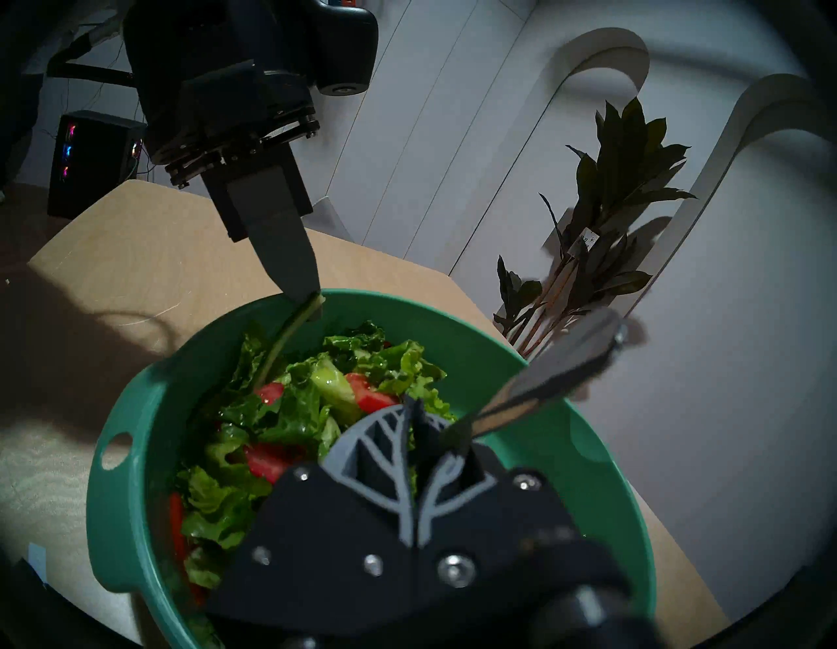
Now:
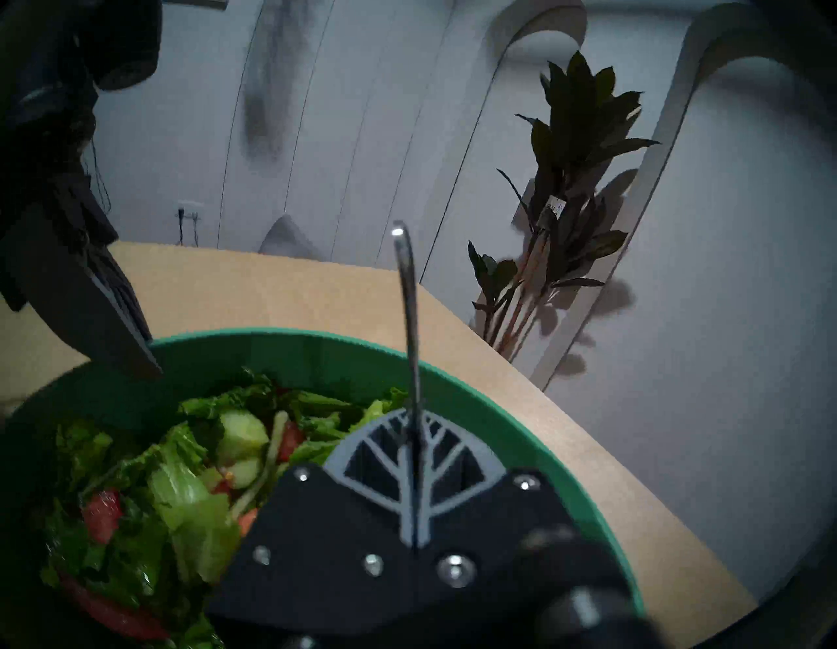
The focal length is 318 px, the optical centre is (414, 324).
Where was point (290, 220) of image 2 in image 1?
[330, 205]
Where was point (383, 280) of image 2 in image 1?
[429, 276]
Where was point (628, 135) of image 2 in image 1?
[668, 184]
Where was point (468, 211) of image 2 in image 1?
[502, 227]
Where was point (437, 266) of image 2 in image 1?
[465, 272]
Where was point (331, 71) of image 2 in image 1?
[395, 70]
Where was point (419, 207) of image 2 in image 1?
[455, 215]
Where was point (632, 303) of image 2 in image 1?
[646, 342]
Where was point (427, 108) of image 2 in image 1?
[480, 121]
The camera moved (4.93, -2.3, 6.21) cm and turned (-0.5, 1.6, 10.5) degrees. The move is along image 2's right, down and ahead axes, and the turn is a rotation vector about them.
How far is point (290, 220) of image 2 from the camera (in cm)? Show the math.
Match in image 1: (330, 205)
Lens distortion: small
With the camera's turn undone = (330, 205) rotated by (0.5, -1.6, -10.5) degrees = (299, 219)
Disparity in x = 299 − 290 = 9 px, too small to triangulate
Depth by eye ≈ 217.5 cm
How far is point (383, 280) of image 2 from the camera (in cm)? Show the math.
Match in image 1: (429, 276)
Lens distortion: small
With the camera's turn undone = (429, 276) rotated by (0.5, -1.6, -10.5) degrees = (411, 272)
Disparity in x = 411 − 383 = 28 px
Pixels from centre = 411 − 414 = -3 px
Depth = (focal length × move right − pixels from centre × move ahead) ÷ disparity = (318 × 4.93 − (-3) × 6.21) ÷ 28 = (1567.74 − (-18.63)) ÷ 28 = 1586.37 ÷ 28 = 56.7 cm
